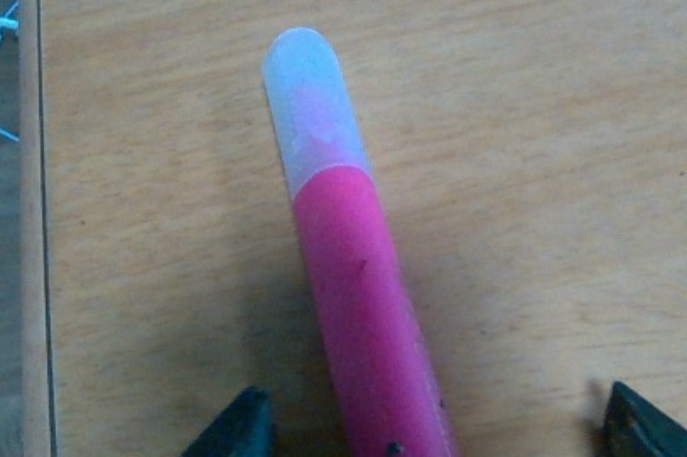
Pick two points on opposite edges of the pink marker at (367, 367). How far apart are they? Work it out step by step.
Physical span ≈ 1.5 cm
Opposite edges: (332, 378), (426, 349)
Apparent span = √((426 - 332)² + (378 - 349)²) = 98 px
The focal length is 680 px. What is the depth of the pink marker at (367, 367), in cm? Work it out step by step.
Depth = focal length · physical span / apparent span = 680 · 1.5 / 98 = 10.4 cm
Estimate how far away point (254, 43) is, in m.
0.154
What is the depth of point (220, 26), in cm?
15.8
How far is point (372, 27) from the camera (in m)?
0.154
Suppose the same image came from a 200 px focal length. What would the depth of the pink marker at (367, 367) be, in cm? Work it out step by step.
Depth = focal length · physical span / apparent span = 200 · 1.5 / 98 = 3.1 cm
